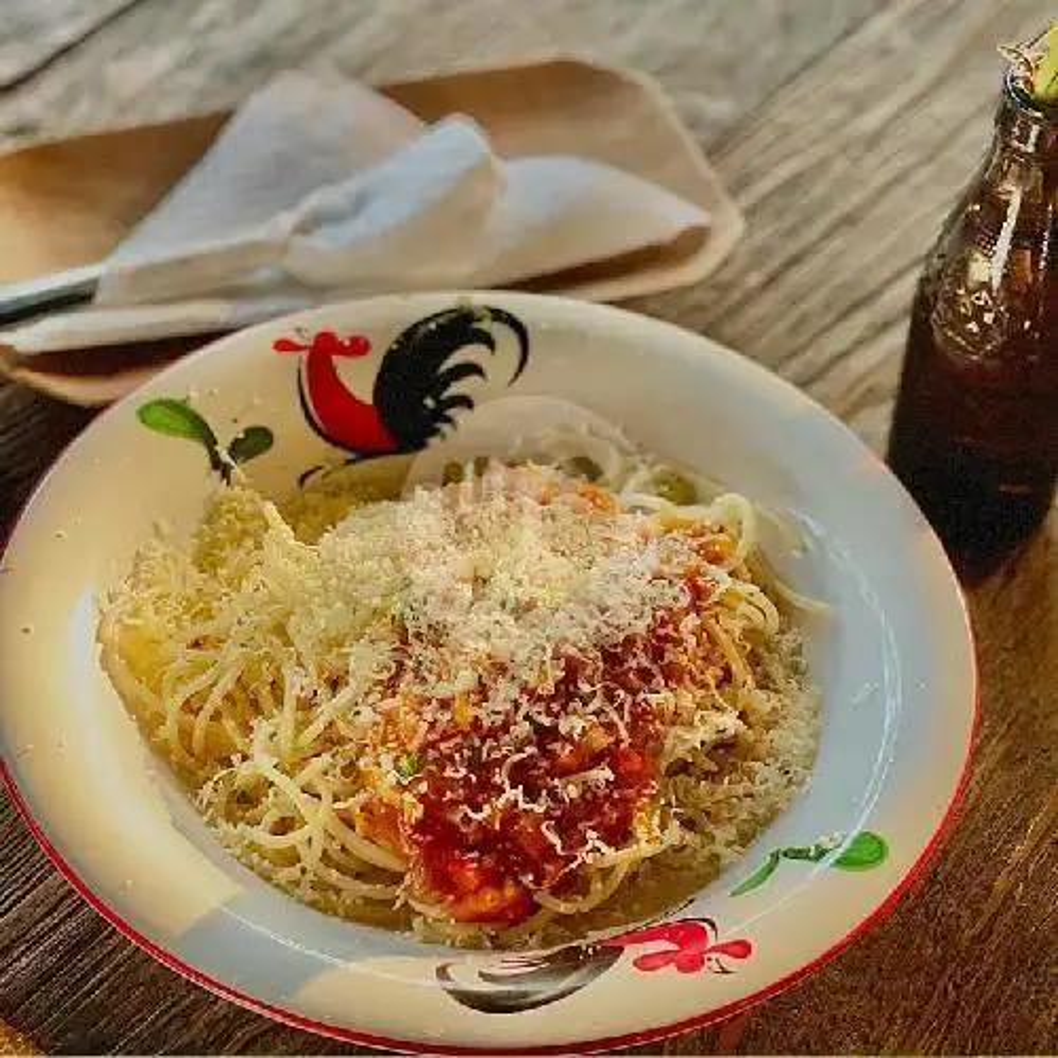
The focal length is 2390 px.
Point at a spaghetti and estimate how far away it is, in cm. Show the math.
Location: (475, 692)
Edges: (113, 680), (811, 705)
Size in pixels = sqrt((811 - 113)^2 + (705 - 680)^2) = 698 px
Actual size: about 16.5 cm
Distance = focal length * actual size / size in pixels = 2390 * 16.5 / 698 = 56.5 cm
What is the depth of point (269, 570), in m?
0.582
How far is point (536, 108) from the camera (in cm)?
75.3
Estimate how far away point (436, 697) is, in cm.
55.4
